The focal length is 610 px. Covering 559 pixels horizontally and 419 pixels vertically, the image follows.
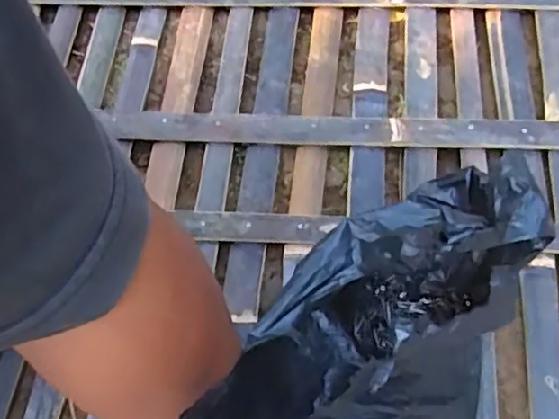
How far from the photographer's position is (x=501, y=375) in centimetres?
45.8

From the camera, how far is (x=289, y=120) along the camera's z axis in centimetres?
54.3

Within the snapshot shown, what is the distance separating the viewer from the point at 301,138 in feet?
1.754

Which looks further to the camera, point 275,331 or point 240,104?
point 240,104

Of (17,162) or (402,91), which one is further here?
(402,91)

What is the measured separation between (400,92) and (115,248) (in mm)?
401

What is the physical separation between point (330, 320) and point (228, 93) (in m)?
0.260

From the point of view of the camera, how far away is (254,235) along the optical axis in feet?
1.647

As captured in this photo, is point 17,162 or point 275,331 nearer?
point 17,162

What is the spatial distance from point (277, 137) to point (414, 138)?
0.118 metres

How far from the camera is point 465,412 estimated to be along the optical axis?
15.23 inches

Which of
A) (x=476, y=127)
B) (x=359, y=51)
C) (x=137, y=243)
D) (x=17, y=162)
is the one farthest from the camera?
(x=359, y=51)

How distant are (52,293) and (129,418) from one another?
0.103 metres

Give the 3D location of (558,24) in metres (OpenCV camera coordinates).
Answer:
(0.263, -0.174, 0.565)

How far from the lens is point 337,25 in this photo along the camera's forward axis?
1.947 feet

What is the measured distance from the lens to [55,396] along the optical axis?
473 mm

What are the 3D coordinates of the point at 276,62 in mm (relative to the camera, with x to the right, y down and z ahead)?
(-3, -139, 573)

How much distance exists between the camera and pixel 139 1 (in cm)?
62.4

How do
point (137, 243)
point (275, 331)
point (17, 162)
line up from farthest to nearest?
point (275, 331), point (137, 243), point (17, 162)

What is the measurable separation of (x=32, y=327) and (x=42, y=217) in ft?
0.149

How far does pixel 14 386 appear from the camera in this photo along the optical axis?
1.597 ft

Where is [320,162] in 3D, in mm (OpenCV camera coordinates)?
(37, -42, 539)

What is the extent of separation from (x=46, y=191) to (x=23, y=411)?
337 millimetres
